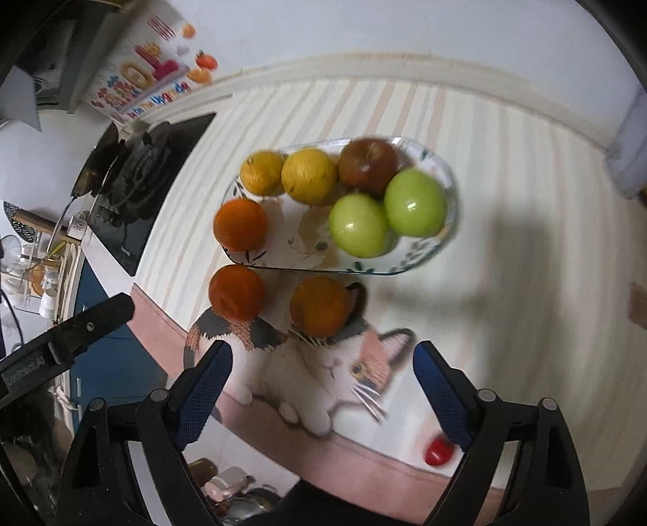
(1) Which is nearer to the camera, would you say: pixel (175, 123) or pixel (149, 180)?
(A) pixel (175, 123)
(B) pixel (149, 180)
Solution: (B)
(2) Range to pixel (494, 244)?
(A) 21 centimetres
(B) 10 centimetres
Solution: (A)
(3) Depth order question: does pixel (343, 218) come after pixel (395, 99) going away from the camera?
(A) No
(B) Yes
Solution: (A)
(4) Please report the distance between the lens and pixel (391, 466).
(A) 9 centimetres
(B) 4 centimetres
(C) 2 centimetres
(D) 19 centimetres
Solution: (D)
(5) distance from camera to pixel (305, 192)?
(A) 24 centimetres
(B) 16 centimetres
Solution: (A)
